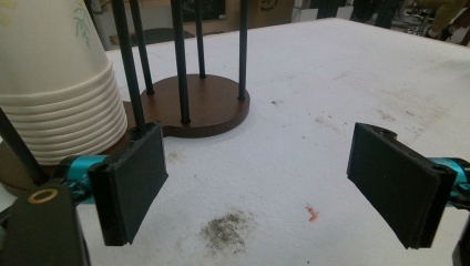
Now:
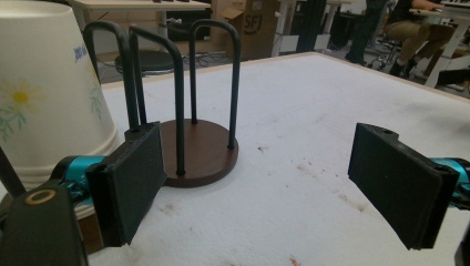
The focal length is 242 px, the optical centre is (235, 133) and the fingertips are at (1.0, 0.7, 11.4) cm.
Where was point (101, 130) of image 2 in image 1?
[91, 60]
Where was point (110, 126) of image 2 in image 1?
[102, 60]
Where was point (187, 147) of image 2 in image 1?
[194, 99]
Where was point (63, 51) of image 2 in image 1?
out of view
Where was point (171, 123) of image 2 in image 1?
[175, 79]
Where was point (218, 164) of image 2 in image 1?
[228, 114]
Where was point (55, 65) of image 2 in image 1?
out of view
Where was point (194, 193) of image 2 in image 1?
[200, 143]
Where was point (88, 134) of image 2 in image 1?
[73, 59]
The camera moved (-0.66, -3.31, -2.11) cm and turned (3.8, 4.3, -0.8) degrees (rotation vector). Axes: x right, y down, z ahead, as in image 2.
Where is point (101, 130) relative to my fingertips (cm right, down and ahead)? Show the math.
Same point in image 1: (91, 60)
Lens distortion: small
With the camera's turn undone = (91, 60) rotated by (-3.8, -4.3, 0.8) degrees = (69, 72)
Parallax in y = 72 - 130 = -58 px
Pixels from centre = 72 - 133 = -61 px
Depth = (focal length · move down - pixels from centre · move ahead) / parallax = (242 · (-3.31) - (-61) · (-2.11)) / (-58) = (-801.02 - 128.71) / (-58) = -929.73 / (-58) = 16.0 cm
Right of the camera = (x - centre x) · depth / focal length = (101 - 235) · 16.0 / 242 = -8.9 cm
Down from the camera = (y - centre y) · depth / focal length = (130 - 133) · 16.0 / 242 = -0.2 cm
From the fingertips = (right, down, depth) - fingertips = (-8.9, -0.2, 16.0) - (1.0, 0.7, 11.4) = (-9.9, -0.9, 4.6) cm
Between the fingers? no
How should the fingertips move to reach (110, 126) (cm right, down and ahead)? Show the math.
Same point in image 1: (102, 60)
Lens distortion: small
With the camera's turn undone = (102, 60) rotated by (-3.8, -4.3, 0.8) degrees = (81, 72)
Parallax in y = 72 - 126 = -54 px
Pixels from centre = 72 - 133 = -61 px
Depth = (focal length · move down - pixels from centre · move ahead) / parallax = (242 · (-3.31) - (-61) · (-2.11)) / (-54) = (-801.02 - 128.71) / (-54) = -929.73 / (-54) = 17.2 cm
Right of the camera ≈ -9.0 cm
Down from the camera ≈ -0.4 cm
From the fingertips = (right, down, depth) - fingertips = (-9.0, -0.4, 17.2) - (1.0, 0.7, 11.4) = (-10.0, -1.1, 5.8) cm
Between the fingers? no
